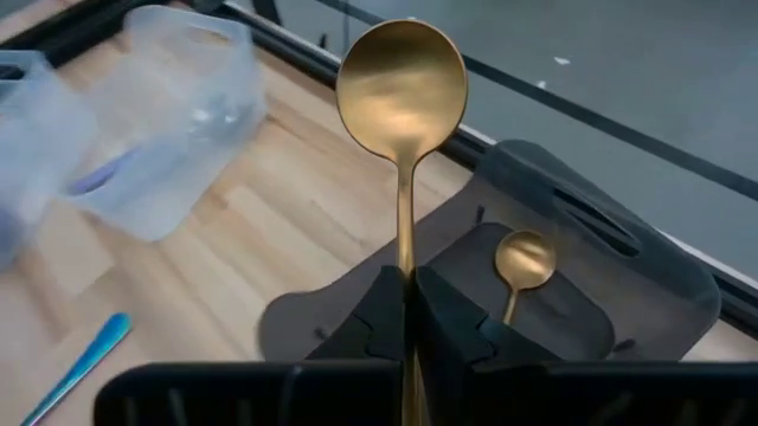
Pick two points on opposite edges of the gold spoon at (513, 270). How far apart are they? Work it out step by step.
Actual span ~ 3.4 cm
Endpoints: (495, 254), (533, 288)
Span in the image = sqrt((533 - 495)**2 + (288 - 254)**2) = 51 px
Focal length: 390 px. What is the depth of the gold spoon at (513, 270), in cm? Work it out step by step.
Depth = focal length * actual span / span in the image = 390 * 3.4 / 51 = 26.0 cm
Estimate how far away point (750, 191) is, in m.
1.185
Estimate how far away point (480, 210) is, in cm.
30.9
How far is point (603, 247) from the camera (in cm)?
28.1
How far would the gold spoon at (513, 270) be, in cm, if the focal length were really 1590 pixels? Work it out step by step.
Depth = focal length * actual span / span in the image = 1590 * 3.4 / 51 = 106.0 cm
